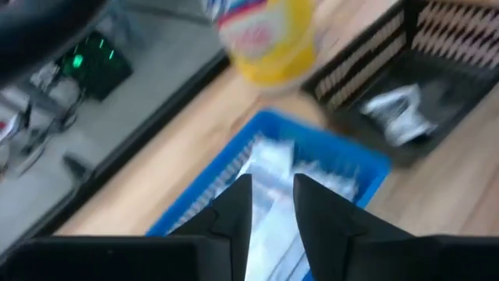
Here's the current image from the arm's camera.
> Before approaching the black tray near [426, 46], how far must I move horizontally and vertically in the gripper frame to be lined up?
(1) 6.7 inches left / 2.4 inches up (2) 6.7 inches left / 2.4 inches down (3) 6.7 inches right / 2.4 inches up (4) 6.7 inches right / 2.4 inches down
3
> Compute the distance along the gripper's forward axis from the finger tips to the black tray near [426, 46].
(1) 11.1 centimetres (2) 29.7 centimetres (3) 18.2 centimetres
3
